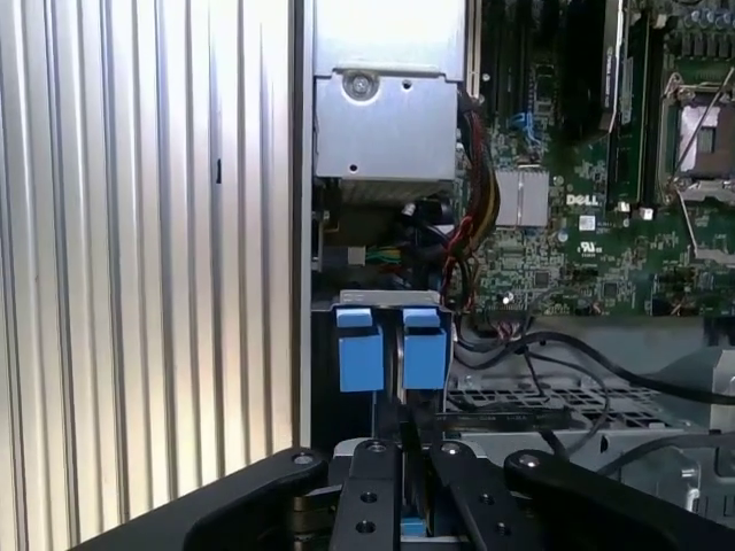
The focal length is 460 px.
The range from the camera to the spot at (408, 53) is 19.7cm.
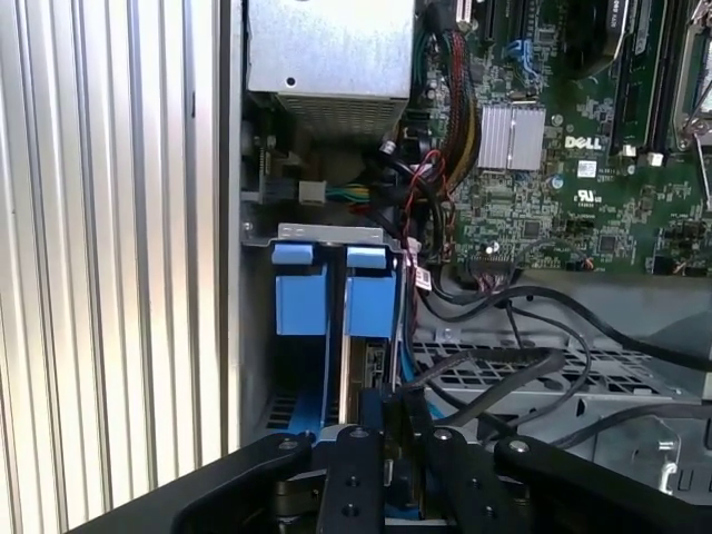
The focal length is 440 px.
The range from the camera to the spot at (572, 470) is 8.8cm.
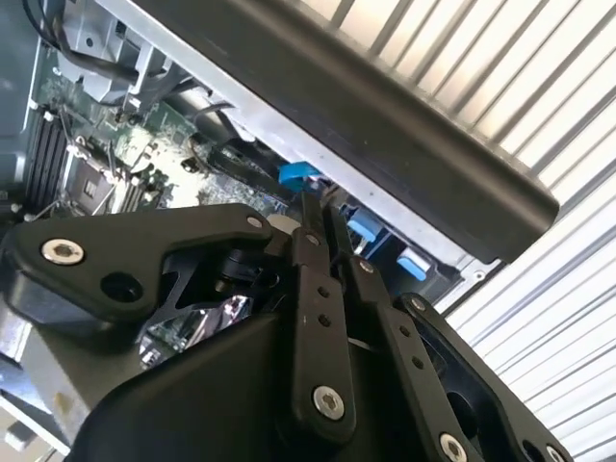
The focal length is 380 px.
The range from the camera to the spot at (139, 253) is 7.8cm.
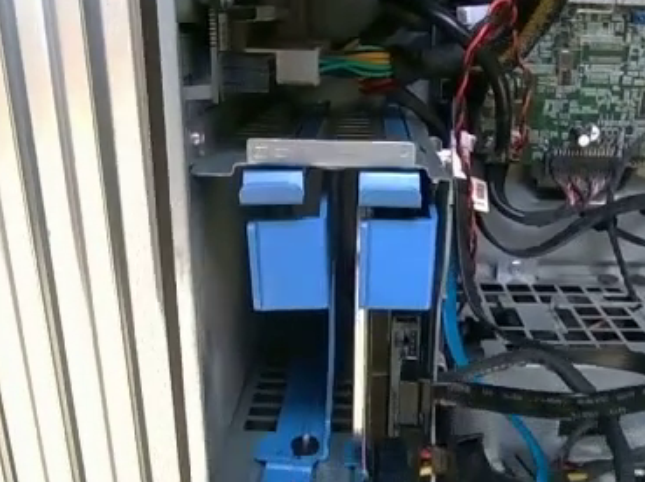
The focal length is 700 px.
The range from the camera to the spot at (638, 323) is 29.4cm.
